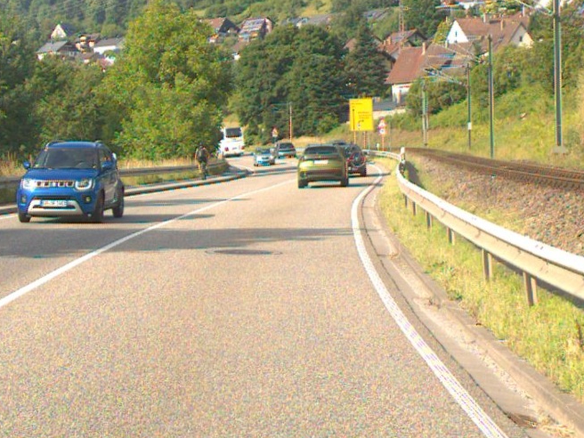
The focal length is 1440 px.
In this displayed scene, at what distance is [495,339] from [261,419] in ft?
11.5

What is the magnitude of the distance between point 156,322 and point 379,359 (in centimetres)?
249

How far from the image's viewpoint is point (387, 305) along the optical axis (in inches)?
534

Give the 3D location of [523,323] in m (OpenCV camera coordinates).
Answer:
(1.81, 0.78, 11.38)

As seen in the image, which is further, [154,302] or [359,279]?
[359,279]

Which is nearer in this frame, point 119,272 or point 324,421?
point 324,421

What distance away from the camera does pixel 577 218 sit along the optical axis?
18.9m

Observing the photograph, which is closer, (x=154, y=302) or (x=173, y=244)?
(x=154, y=302)

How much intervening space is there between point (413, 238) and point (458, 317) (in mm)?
7698

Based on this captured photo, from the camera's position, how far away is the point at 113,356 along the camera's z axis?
10041 mm

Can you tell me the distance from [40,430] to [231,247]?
12.7m

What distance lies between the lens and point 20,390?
8.69 meters

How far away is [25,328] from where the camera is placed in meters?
11.5

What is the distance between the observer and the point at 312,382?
925cm

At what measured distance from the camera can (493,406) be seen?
857cm

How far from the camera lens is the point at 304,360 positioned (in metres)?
10.1

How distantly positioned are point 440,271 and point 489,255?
0.60 meters

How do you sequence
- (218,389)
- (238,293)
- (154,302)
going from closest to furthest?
(218,389) → (154,302) → (238,293)

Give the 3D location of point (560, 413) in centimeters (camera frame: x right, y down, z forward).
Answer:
(157, 109, 857)

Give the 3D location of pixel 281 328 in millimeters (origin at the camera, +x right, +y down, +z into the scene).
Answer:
(-88, 848, 11818)

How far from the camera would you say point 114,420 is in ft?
25.8

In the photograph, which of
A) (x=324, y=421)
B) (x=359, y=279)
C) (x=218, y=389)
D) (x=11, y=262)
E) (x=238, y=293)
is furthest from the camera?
(x=11, y=262)

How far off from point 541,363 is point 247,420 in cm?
274
